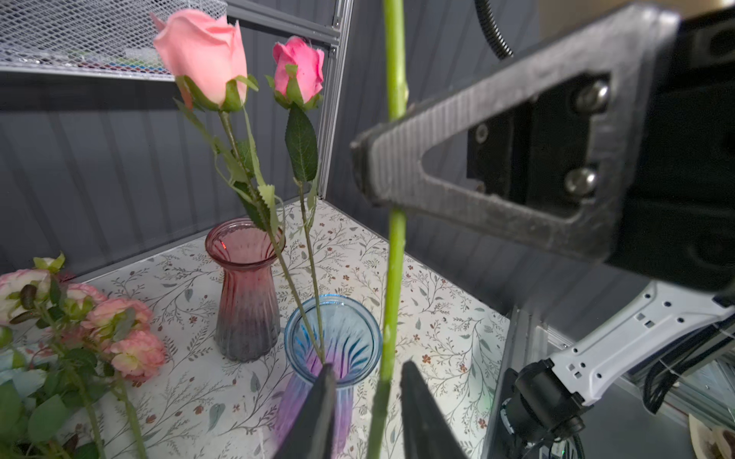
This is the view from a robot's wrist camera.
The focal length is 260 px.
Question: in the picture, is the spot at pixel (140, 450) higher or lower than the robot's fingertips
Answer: Lower.

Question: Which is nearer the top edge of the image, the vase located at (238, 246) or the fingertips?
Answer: The vase located at (238, 246).

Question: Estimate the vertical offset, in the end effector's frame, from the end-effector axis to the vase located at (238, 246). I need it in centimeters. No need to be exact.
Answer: Down by 10 cm.

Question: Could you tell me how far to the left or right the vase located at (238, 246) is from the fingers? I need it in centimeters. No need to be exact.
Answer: Left by 19 cm.

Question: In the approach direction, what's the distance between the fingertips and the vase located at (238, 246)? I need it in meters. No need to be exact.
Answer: 0.27 m.

